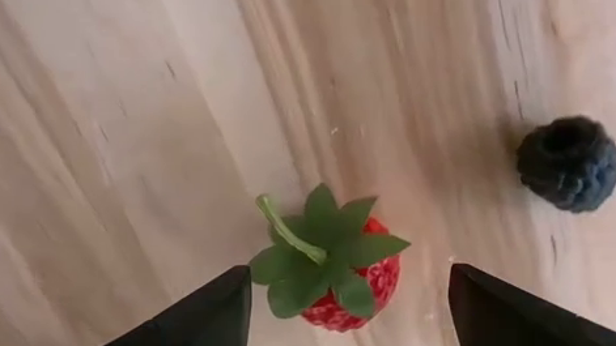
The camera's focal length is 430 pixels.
**Please work out how wide the dark berry seen at (x=565, y=163) is. I need it in m. Just the number.**
0.024

**Estimate the camera's range to the red strawberry seen at (x=339, y=281). I need it in m. Just the number.**
0.114

**Using depth, how far is the dark berry seen at (x=565, y=163) from the red strawberry seen at (x=339, y=281)? I need it in m. Just the number.**
0.063

